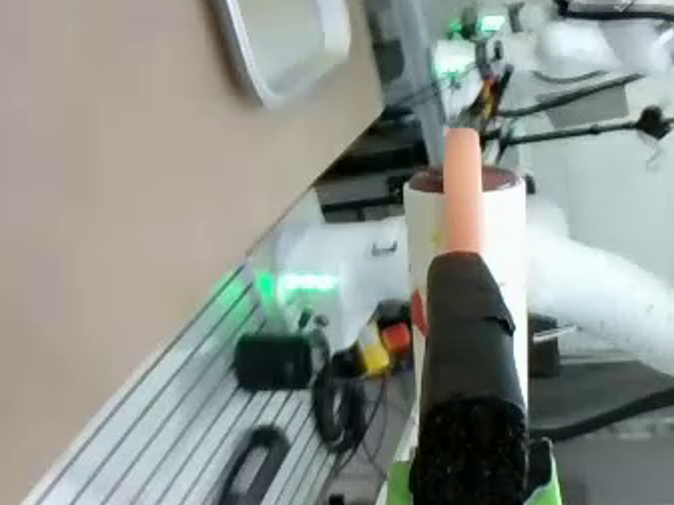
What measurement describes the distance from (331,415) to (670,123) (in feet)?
5.829

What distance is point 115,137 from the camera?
52.8 centimetres

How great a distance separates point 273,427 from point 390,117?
4.340 feet

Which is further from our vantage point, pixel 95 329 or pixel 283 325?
pixel 283 325

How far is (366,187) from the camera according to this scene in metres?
2.233

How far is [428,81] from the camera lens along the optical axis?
1919 millimetres

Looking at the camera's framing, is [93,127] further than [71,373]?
Yes

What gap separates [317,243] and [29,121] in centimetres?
59.8

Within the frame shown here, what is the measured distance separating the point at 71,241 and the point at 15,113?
0.096 metres

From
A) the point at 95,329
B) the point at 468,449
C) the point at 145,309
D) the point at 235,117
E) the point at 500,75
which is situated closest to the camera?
the point at 468,449

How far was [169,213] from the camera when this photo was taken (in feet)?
1.920

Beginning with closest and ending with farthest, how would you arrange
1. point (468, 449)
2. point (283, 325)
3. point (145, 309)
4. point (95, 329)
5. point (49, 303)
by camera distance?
point (468, 449)
point (49, 303)
point (95, 329)
point (145, 309)
point (283, 325)

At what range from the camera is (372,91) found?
3.445 feet

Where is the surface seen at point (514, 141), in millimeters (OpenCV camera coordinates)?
(630, -401, 2531)

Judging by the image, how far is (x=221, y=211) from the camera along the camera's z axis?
65.7cm

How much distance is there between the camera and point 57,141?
1.544ft

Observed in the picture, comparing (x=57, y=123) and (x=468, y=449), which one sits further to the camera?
(x=57, y=123)

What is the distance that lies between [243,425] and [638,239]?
127.87 inches

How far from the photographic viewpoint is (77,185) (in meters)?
0.487

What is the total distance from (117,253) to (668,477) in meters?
3.356

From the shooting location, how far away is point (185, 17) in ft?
2.044

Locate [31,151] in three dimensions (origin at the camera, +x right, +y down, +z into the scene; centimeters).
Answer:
(-20.1, -6.6, 44.7)

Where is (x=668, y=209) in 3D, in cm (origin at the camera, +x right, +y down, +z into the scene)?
(172.2, -23.2, 352.0)
